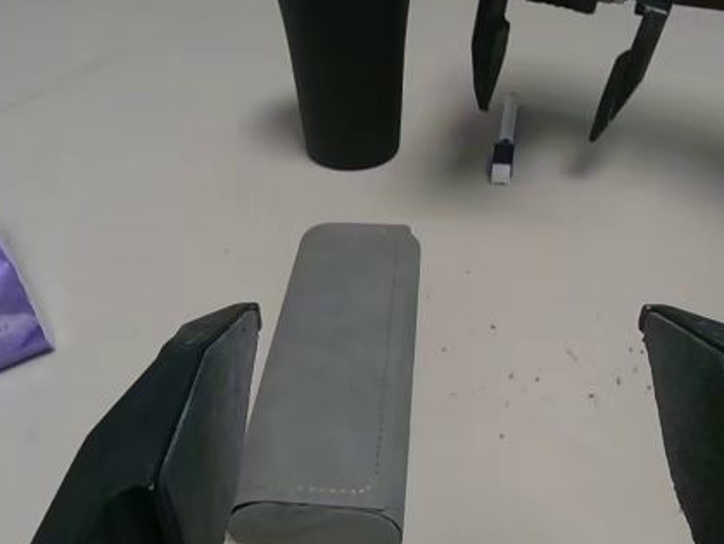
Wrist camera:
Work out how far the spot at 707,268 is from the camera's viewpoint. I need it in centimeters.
33.2 centimeters
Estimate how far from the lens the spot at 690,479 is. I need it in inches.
3.8 inches
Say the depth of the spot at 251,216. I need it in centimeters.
38.7 centimeters
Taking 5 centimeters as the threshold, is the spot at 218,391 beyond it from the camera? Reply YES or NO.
YES
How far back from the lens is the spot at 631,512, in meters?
0.231 meters
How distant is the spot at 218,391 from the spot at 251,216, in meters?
0.293 meters
